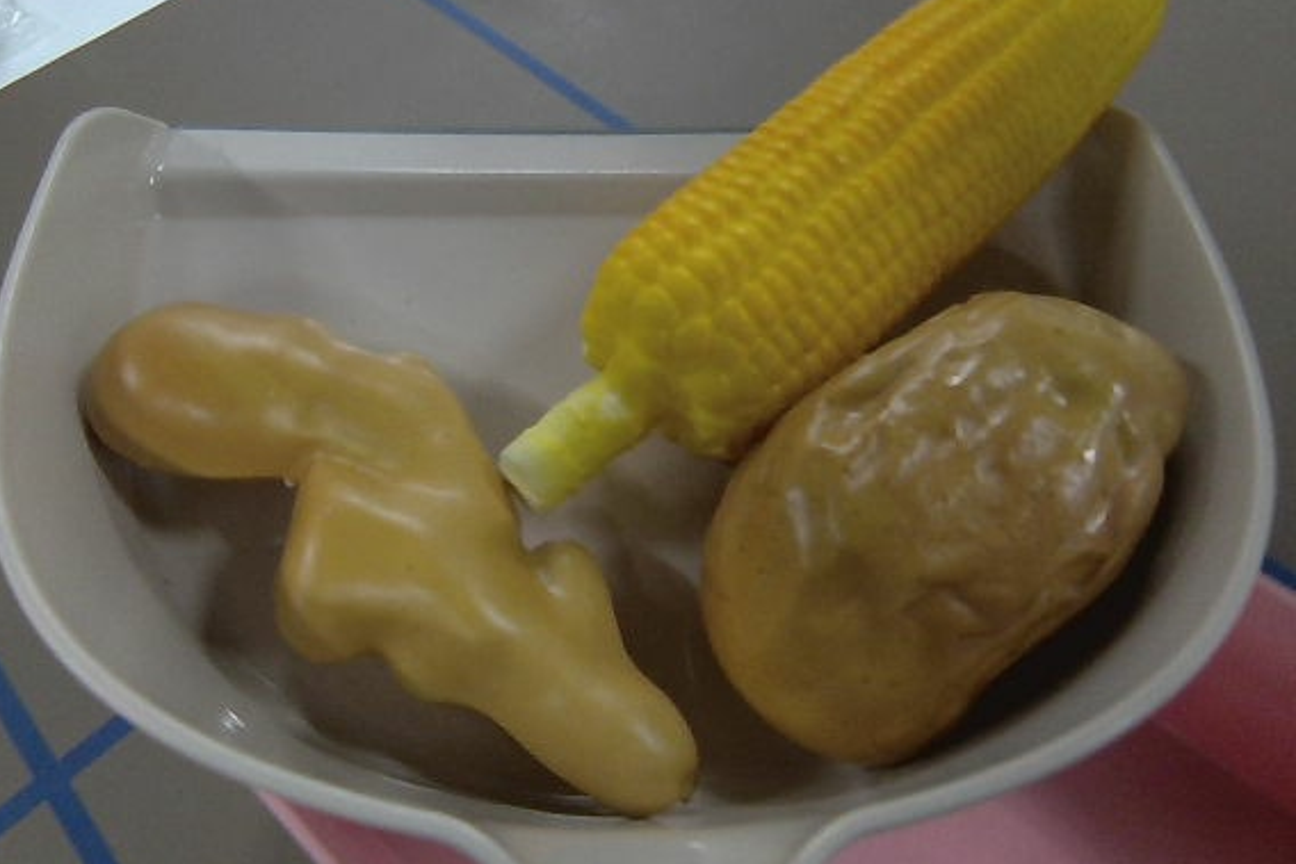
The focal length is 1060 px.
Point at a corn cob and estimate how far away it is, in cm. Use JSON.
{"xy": [781, 263], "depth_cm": 20.0}
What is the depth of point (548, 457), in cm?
20.1
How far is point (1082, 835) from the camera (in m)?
0.329
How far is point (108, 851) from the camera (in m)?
0.377
